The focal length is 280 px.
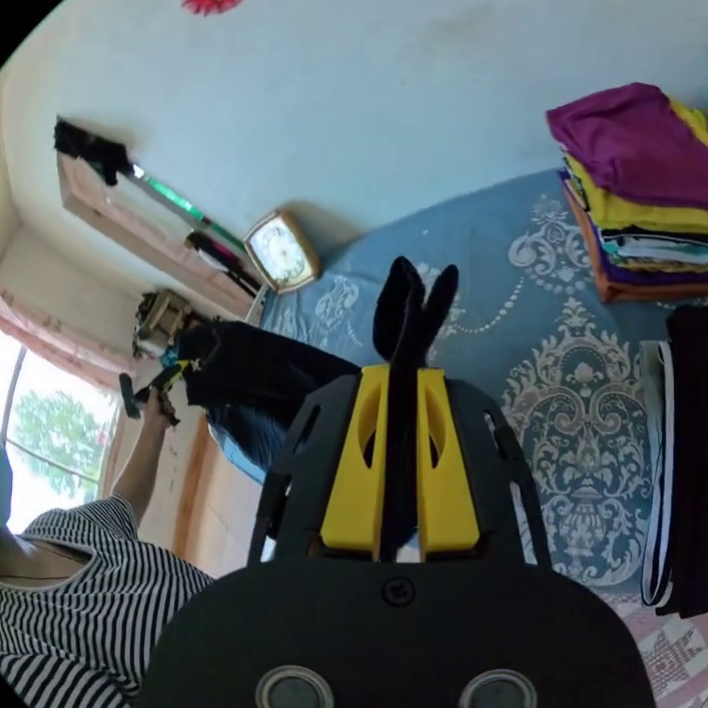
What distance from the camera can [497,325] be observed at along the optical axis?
63.3 centimetres

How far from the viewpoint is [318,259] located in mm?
1593

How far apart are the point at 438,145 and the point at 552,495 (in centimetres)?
113.8

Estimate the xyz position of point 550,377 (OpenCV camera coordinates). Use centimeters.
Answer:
(40.2, 4.2, 48.4)

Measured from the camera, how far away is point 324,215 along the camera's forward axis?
52.35 inches

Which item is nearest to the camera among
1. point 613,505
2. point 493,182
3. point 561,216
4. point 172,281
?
point 613,505

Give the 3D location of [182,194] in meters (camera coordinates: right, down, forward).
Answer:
(-1.057, -0.950, 1.400)

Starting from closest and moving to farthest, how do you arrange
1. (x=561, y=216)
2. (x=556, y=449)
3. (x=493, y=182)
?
(x=556, y=449) < (x=561, y=216) < (x=493, y=182)

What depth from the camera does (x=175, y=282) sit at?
8.139 ft

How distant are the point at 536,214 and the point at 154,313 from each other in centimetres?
330.8

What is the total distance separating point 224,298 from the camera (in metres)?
2.782

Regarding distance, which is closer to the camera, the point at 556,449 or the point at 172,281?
the point at 556,449

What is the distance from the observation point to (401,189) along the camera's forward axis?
3.527 ft

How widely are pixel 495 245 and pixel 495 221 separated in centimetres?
12.2

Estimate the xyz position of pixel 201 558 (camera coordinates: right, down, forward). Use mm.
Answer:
(-2200, 2651, 2922)

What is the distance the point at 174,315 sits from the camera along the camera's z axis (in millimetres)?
2796

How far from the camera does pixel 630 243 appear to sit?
322 mm

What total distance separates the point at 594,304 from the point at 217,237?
196.2 cm

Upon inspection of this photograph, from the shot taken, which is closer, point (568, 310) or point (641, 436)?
point (641, 436)

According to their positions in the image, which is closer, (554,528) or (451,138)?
(554,528)

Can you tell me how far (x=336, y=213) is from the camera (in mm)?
1300

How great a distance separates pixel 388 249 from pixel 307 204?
0.505 m

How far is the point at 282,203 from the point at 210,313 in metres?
2.080
